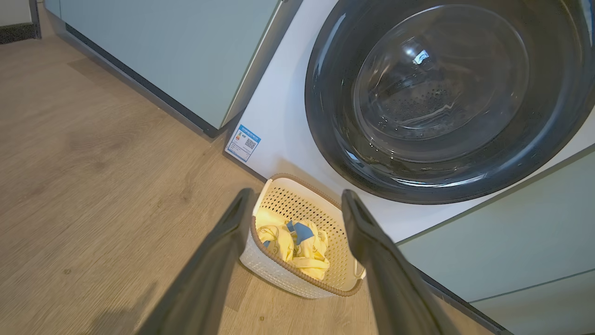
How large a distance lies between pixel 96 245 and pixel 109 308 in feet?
0.387

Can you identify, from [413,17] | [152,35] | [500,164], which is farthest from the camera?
[152,35]

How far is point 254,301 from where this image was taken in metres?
0.506

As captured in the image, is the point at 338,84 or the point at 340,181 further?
the point at 340,181

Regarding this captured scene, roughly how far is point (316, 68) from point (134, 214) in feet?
1.606

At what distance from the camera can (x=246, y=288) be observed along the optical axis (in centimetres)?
51.5

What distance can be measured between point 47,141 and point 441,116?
0.852 metres

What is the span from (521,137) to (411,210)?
29.5 cm

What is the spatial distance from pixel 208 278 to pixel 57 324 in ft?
1.602

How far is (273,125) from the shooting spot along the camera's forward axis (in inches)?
22.95

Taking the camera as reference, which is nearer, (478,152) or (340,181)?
(478,152)

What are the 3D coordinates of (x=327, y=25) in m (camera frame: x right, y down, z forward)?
(0.052, -0.240, 0.396)

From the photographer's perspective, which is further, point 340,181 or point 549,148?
point 340,181

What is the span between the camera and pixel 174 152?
627mm

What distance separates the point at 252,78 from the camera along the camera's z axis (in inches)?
21.24

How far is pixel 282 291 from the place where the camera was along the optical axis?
55.4cm

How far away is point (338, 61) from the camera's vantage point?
0.433m

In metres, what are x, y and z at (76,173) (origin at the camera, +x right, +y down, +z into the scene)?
(-0.476, 0.024, 0.470)

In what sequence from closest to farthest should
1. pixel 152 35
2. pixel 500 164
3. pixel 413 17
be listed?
pixel 413 17 < pixel 500 164 < pixel 152 35

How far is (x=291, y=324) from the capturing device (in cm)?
51.9

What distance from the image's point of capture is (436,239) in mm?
664

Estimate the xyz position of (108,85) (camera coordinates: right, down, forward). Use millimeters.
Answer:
(-550, -224, 643)

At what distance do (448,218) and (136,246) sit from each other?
745mm
